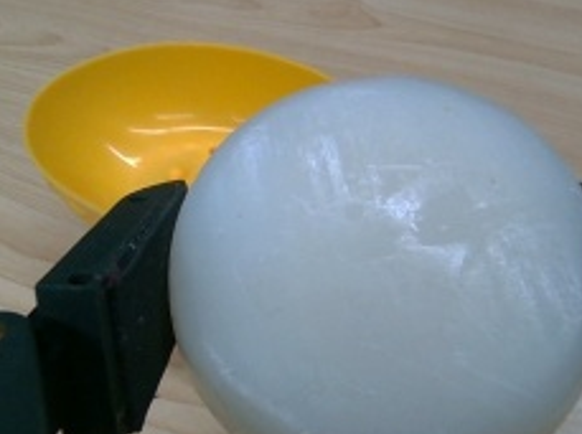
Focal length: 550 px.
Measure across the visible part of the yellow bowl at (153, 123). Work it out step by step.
True size ≈ 8.8 cm
Opposite edges: (37, 163), (285, 59)
Size in pixels = √((285 - 37)² + (163 - 59)²) = 269 px
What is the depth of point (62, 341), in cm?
6.7
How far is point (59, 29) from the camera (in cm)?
30.8
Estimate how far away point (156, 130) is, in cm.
20.8
